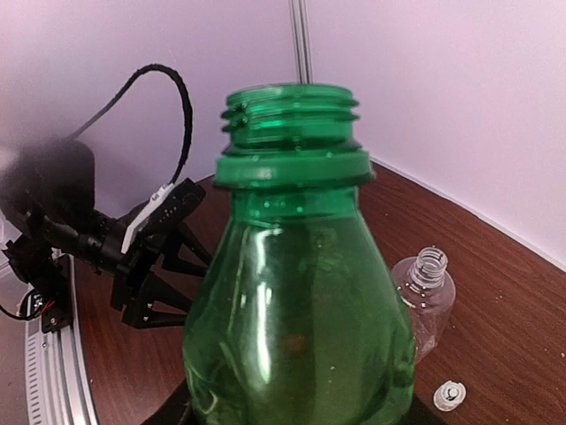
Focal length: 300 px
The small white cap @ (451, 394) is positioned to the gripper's right.
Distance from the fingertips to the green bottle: 51 mm.
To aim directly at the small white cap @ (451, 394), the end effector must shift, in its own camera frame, down.
